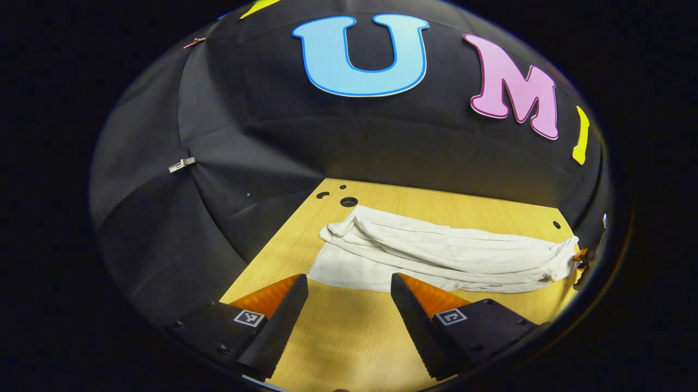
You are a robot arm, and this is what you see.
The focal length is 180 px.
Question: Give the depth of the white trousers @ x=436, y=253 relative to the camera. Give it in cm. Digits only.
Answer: 32.2

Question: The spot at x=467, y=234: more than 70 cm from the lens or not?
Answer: No.

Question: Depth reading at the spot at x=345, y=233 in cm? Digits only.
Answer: 37.0

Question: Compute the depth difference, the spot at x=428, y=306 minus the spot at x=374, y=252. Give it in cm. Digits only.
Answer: -25.8

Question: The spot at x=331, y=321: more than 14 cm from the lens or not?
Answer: Yes.

